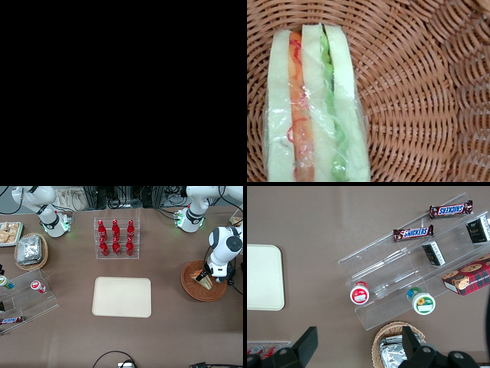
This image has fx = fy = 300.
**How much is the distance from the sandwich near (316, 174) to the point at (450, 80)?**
Approx. 13.2 cm.

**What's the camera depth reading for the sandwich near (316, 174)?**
Approx. 13.6 cm.

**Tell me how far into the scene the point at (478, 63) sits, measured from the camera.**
Approx. 20.5 cm.

